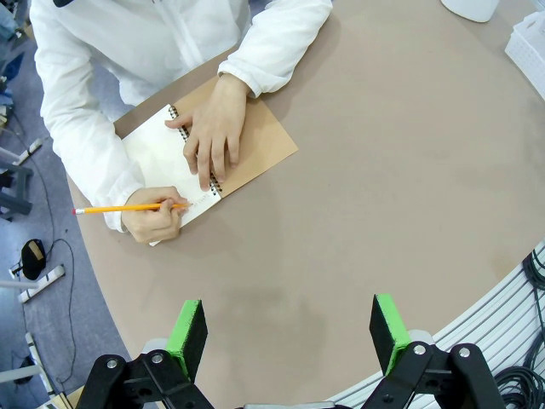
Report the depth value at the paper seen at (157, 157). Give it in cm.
It's about 49.7 centimeters away.
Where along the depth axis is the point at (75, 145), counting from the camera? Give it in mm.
Estimated at 446 millimeters.
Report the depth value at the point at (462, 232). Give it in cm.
I'd estimate 40.4 centimeters.
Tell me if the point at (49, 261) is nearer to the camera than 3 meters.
Yep.
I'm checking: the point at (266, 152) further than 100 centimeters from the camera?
Nope.
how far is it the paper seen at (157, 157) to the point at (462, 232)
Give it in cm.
Straight line: 50.6 centimeters.
